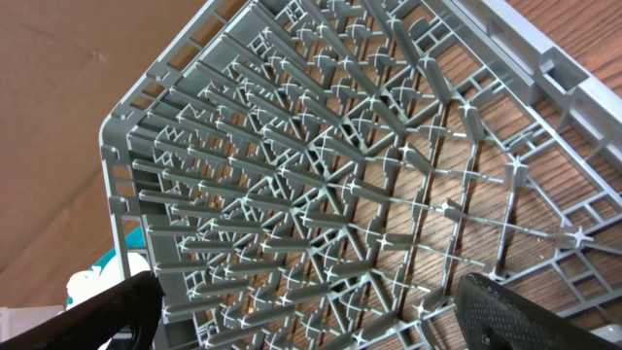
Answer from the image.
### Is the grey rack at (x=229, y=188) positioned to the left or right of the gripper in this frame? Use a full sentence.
Horizontally, the grey rack at (x=229, y=188) is offset from the gripper to the left.

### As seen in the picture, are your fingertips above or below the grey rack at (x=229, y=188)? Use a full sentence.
The fingertips appear below the grey rack at (x=229, y=188) in the picture.

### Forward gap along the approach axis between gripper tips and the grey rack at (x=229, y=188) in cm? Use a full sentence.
The approach depth from the fingertips to the grey rack at (x=229, y=188) is about 27.5 centimetres.

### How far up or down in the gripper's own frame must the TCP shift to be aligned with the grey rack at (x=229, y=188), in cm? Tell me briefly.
Move 10.7 centimetres down.

